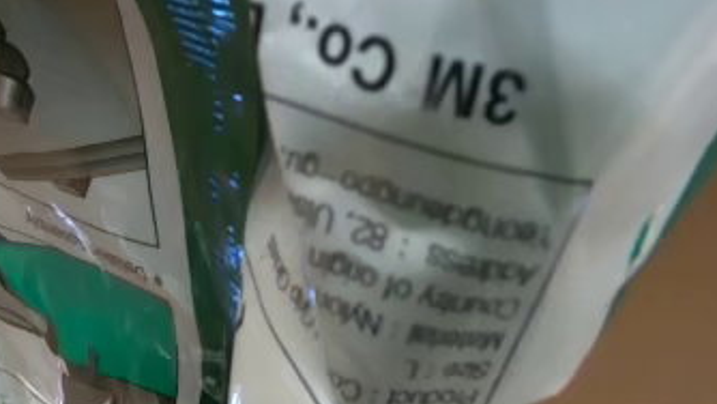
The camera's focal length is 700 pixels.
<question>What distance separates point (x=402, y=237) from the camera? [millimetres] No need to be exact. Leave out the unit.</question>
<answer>69</answer>
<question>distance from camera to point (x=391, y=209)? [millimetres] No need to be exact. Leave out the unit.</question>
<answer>68</answer>
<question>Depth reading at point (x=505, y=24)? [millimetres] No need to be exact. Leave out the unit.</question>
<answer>58</answer>
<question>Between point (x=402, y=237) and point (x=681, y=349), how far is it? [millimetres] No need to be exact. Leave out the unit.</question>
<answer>752</answer>
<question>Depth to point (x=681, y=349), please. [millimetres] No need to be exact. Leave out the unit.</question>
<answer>731</answer>
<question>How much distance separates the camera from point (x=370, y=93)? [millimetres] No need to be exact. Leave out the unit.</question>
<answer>62</answer>
